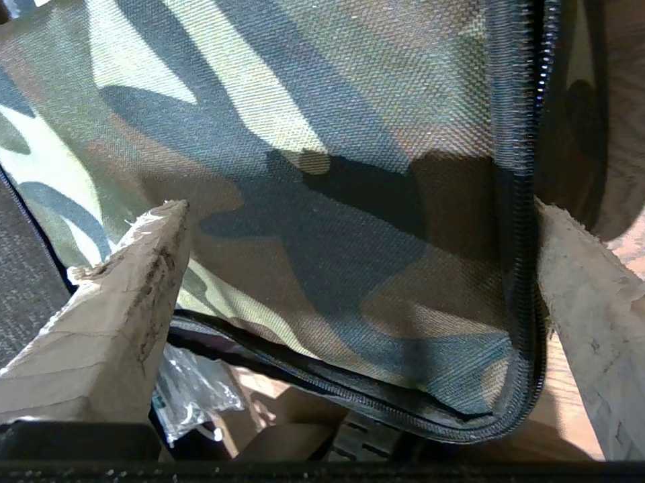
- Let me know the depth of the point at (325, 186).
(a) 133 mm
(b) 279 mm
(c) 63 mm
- a
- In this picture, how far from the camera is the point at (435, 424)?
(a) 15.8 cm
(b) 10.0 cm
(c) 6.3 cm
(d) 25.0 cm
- a
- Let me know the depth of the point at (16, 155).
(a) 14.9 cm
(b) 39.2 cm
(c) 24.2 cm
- c
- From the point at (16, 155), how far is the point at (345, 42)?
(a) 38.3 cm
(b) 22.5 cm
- b
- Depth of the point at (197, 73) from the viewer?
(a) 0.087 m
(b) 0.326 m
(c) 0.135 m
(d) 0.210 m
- c
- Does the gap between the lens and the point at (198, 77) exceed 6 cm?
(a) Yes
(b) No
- a
